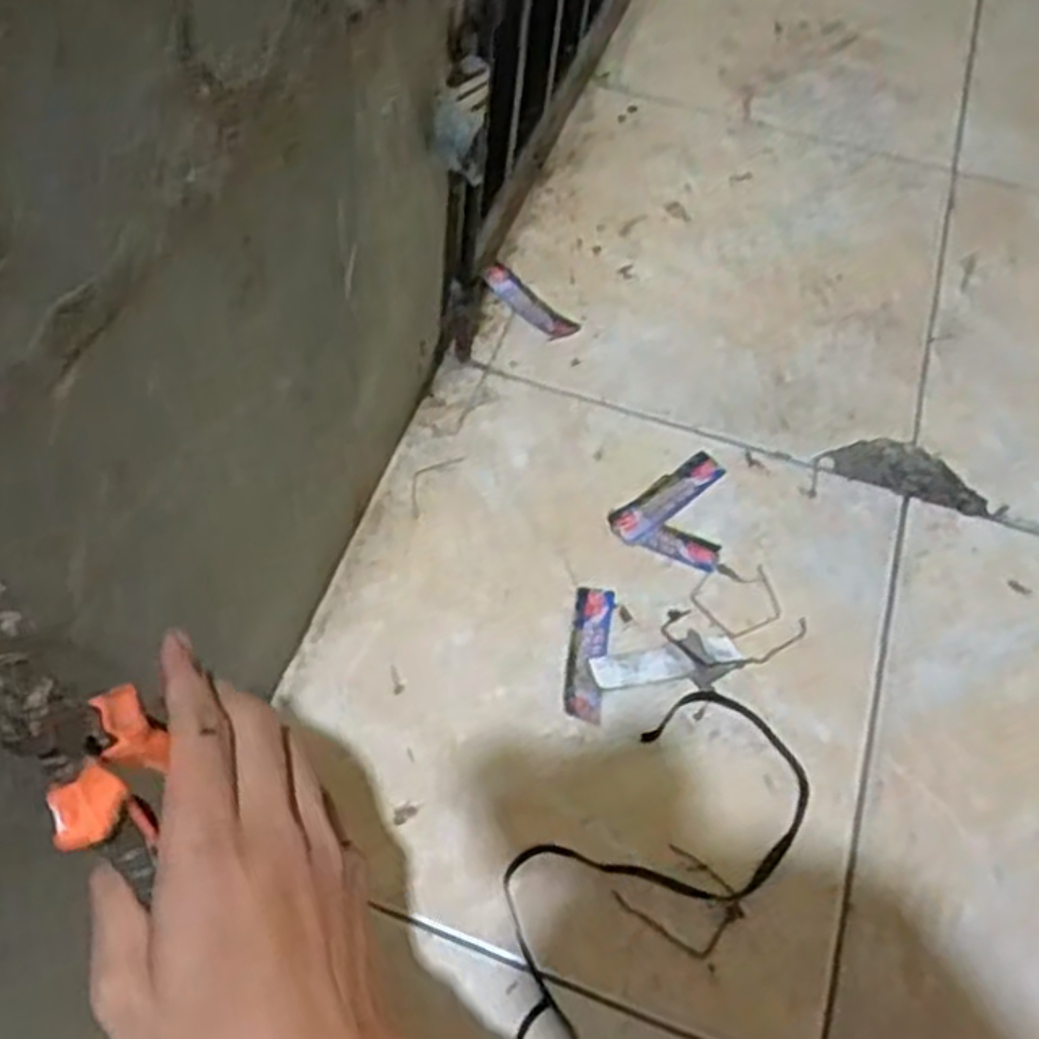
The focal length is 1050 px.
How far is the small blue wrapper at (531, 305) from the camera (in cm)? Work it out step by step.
Edge pixels: (484, 268), (569, 336)
Actual size ≈ 8.7 cm
Size in pixels = √((569 - 484)² + (336 - 268)²) = 109 px
Depth = focal length · actual size / size in pixels = 1050 · 8.7 / 109 = 83.8 cm
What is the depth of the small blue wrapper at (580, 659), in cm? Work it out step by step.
Edge pixels: (599, 588), (580, 720)
Actual size ≈ 8.3 cm
Size in pixels = √((599 - 580)² + (720 - 588)²) = 133 px
Depth = focal length · actual size / size in pixels = 1050 · 8.3 / 133 = 65.5 cm
